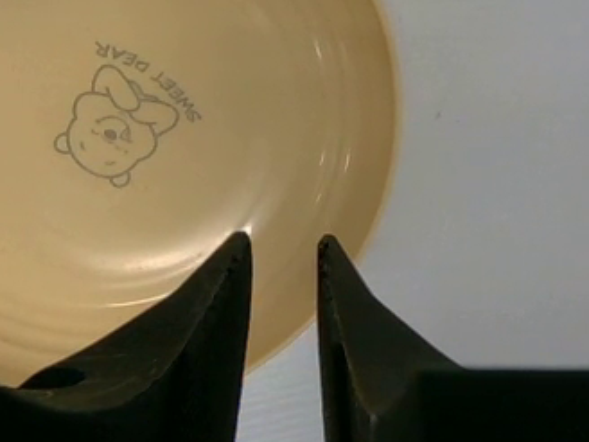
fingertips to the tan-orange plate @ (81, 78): 4.9 inches
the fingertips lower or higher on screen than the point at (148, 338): higher
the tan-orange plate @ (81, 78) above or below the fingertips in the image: above
